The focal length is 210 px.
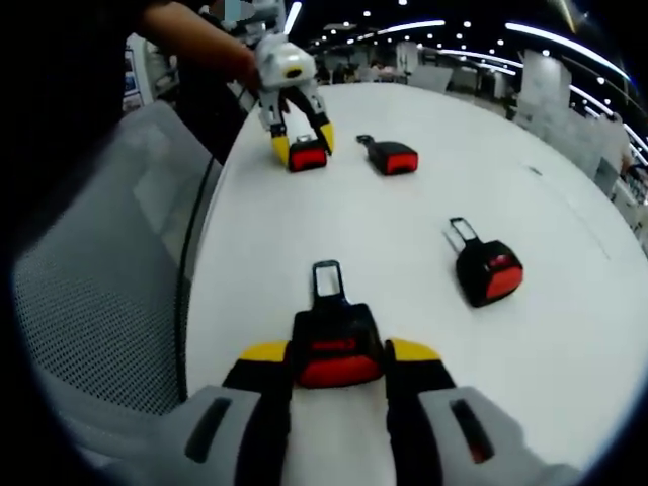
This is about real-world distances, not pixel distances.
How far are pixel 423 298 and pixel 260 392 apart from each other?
0.420 feet

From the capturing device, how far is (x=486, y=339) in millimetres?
115

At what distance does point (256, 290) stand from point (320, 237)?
0.074 m

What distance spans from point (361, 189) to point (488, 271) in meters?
0.166

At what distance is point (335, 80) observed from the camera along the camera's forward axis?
15.315ft

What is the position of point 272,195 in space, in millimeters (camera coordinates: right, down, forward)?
(-72, -64, 251)

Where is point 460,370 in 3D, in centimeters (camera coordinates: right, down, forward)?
(8.5, 8.1, 10.6)

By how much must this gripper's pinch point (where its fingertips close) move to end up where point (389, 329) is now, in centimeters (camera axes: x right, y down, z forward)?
(3.5, -0.6, 0.8)

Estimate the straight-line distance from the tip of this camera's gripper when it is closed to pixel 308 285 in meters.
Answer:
0.055

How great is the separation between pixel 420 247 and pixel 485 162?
0.912ft

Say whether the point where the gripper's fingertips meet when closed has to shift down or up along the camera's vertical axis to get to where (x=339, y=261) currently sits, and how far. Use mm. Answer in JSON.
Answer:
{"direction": "up", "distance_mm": 50}

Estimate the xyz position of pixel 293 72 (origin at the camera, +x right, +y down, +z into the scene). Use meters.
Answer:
(-0.052, -0.236, 0.213)

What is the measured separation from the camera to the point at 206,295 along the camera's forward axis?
163 millimetres

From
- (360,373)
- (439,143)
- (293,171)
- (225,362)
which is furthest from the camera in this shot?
(439,143)

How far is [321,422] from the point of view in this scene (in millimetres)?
96

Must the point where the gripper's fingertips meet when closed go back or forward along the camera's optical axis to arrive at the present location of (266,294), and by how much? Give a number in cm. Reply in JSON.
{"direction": "forward", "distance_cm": 3.5}

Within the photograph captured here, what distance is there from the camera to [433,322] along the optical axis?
0.132 m

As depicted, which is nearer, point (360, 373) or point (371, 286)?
point (360, 373)

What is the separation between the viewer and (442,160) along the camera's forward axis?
0.951 feet

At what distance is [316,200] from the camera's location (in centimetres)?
23.5

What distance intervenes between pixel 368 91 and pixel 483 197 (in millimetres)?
970

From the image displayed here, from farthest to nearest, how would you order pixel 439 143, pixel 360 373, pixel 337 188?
pixel 439 143 > pixel 337 188 > pixel 360 373

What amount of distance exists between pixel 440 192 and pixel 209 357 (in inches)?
11.43

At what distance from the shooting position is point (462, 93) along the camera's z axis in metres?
3.657

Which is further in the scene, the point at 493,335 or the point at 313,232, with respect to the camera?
the point at 313,232

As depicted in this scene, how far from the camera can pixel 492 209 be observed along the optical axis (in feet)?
0.678

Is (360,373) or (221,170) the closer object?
(360,373)
